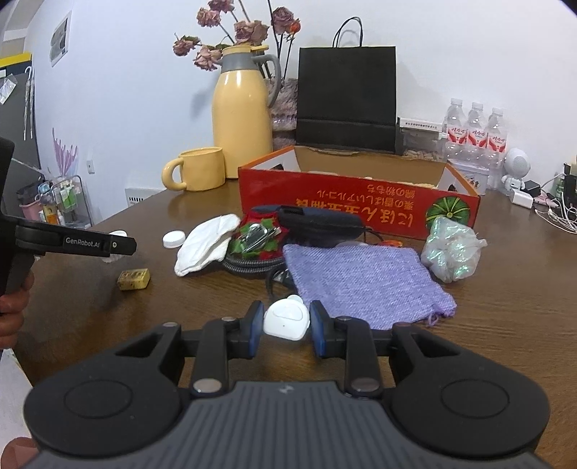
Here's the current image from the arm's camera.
| camera depth of the spot at <400, 319> (centimeters) | 19.6 |
| dist the spot at <400, 319> to the spot at <236, 336> (centimeters) | 15.3 |
| distance camera to the spot at <424, 210> (centimeters) | 30.3 |
| estimated depth of the spot at <243, 54> (centimeters) | 49.3 |
| estimated depth of the spot at <319, 22> (centimeters) | 59.3 |
| estimated 3D distance, the spot at <243, 54> to the spot at <118, 158> (centimeters) | 102.1 |
| depth reading for the spot at <236, 336> (centimeters) | 9.3 |
| the spot at <118, 158> camera range (centimeters) | 115.1 |
